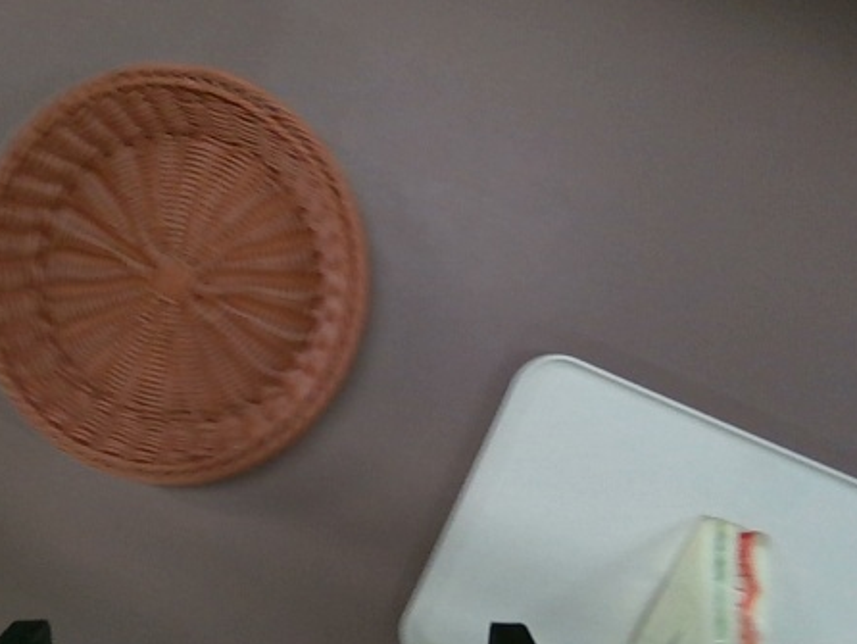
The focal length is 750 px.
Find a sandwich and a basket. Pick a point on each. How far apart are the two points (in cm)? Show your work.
Sandwich: at (706, 618), depth ≈ 56.0 cm
Basket: at (168, 273), depth ≈ 56.5 cm
Offset in the image plane ≈ 48.3 cm
Depth offset = 56.5 - 56.0 = 0.5 cm
Distance = √(offset in the image plane² + depth offset²) = √(48.3² + 0.5²) = 48.3 cm
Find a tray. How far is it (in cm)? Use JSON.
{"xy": [560, 483], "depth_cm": 56.3}
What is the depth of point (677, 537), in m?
0.557
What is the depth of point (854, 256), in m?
0.527
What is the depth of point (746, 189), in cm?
53.0
